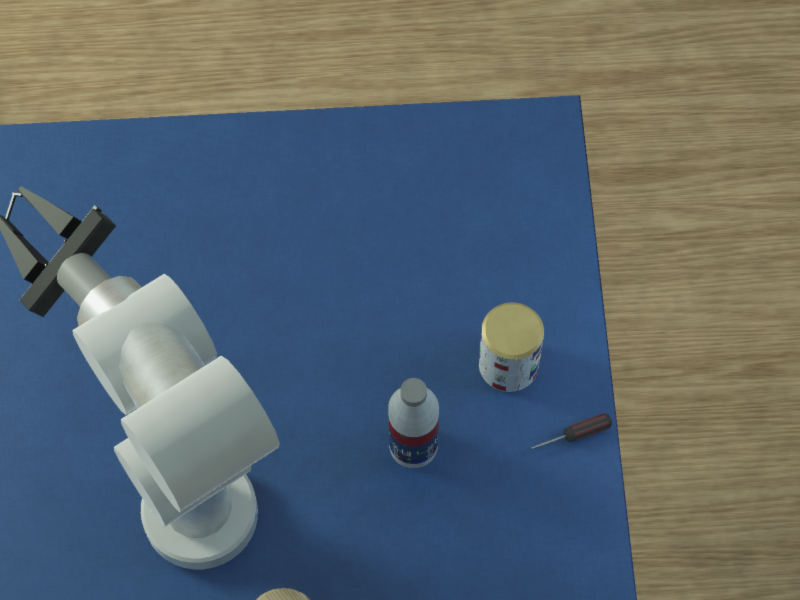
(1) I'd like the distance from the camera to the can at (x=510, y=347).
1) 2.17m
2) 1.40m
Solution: 1)
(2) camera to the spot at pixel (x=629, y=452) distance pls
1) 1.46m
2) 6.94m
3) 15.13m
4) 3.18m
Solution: 4)
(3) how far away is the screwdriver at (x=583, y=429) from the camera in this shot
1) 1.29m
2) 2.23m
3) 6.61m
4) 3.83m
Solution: 2)
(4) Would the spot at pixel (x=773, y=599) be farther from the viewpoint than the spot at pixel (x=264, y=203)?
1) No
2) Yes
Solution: 2)
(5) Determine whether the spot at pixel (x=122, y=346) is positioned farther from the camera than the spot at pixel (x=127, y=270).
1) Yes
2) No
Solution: 2)
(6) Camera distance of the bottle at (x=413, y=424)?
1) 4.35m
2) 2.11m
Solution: 2)
